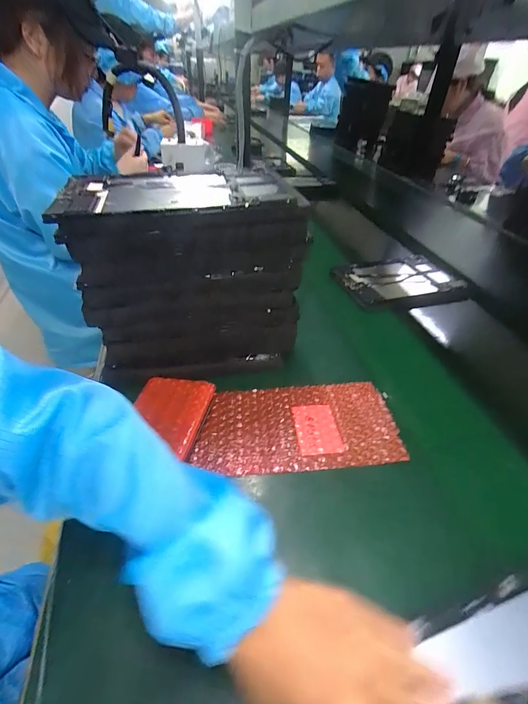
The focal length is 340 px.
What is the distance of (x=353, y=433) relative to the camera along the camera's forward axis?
1.312ft

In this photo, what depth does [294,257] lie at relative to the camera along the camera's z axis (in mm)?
377

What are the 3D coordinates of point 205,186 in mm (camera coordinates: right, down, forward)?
(-68, -192, 391)

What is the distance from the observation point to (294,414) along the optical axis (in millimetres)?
416

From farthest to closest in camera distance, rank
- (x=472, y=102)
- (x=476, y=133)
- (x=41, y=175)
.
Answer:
1. (x=476, y=133)
2. (x=472, y=102)
3. (x=41, y=175)

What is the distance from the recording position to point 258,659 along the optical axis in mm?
198

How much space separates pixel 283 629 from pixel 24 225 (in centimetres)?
87.1

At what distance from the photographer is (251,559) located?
0.729 feet

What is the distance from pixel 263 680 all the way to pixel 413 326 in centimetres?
55.3

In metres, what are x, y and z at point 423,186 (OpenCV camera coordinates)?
(0.628, -0.653, 1.332)

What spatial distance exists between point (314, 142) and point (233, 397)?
2.107 metres

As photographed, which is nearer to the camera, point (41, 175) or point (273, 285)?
point (273, 285)

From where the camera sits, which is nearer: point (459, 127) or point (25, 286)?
point (25, 286)

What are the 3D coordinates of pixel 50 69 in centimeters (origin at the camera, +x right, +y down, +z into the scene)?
(-44.6, -58.9, 70.5)

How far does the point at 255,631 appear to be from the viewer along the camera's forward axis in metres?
0.204

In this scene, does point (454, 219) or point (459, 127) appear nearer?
point (454, 219)

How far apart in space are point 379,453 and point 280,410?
124 millimetres

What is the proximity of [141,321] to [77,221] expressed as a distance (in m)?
0.118

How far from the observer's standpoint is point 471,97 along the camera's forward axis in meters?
1.401

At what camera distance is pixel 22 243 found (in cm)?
77.2

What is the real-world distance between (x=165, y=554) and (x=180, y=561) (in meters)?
0.012

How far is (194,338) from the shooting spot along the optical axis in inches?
16.38

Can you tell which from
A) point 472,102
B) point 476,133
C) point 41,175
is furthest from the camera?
point 476,133
